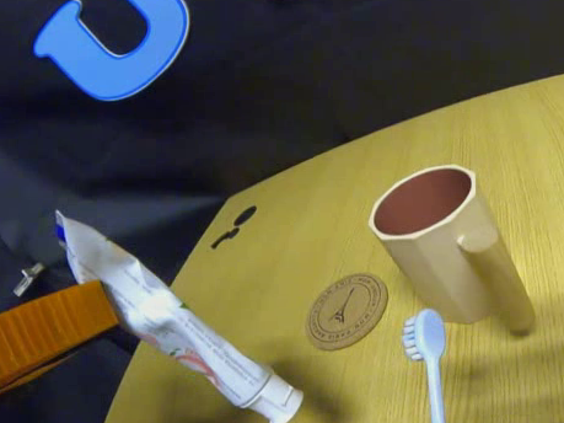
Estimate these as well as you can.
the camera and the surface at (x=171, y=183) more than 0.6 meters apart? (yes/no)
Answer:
Yes
